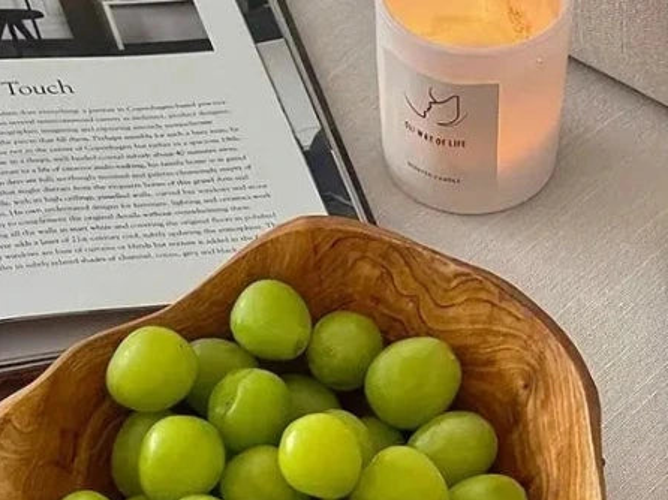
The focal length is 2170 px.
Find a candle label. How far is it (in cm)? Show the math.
Location: (441, 129)
Endpoints: (385, 51), (493, 189)
Apparent size = √((493 - 385)² + (189 - 51)²) = 175 px
True size ≈ 5.9 cm
Depth = focal length · true size / apparent size = 2170 · 5.9 / 175 = 73.2 cm
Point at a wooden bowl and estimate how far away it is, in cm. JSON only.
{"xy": [493, 388], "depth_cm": 66.2}
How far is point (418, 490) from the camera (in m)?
0.617
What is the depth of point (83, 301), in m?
0.728
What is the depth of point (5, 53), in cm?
78.9
